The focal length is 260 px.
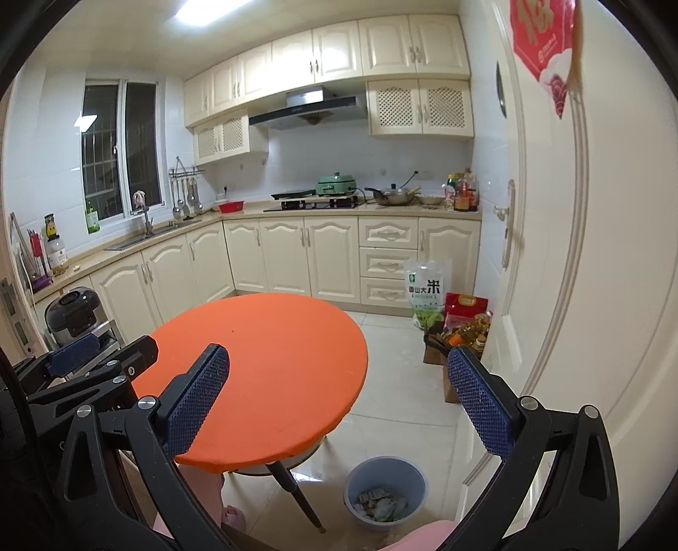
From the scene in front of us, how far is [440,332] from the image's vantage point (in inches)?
56.66

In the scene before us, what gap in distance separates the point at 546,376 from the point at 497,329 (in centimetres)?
38.3

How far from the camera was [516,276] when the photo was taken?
54.9 centimetres

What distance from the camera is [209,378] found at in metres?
0.091

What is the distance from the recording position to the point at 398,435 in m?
0.995

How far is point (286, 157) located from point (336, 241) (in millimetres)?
1108

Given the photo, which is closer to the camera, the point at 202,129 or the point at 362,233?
the point at 362,233

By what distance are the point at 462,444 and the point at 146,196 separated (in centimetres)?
287.9

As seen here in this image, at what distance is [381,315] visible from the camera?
195.9 cm

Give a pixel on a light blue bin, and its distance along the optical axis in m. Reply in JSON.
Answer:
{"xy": [384, 491], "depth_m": 0.687}

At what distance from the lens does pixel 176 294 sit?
1.726m

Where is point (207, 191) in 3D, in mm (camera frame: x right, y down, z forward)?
(-1433, -899, 2537)

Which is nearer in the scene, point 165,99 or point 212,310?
point 212,310

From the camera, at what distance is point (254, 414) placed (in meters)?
0.362

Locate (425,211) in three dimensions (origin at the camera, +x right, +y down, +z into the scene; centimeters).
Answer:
(56.0, -39.4, 157.5)

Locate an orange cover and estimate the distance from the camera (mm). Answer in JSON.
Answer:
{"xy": [263, 364], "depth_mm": 485}

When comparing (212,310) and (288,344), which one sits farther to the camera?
(212,310)

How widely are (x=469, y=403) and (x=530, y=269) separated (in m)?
0.508

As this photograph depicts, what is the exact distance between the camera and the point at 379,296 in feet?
6.240
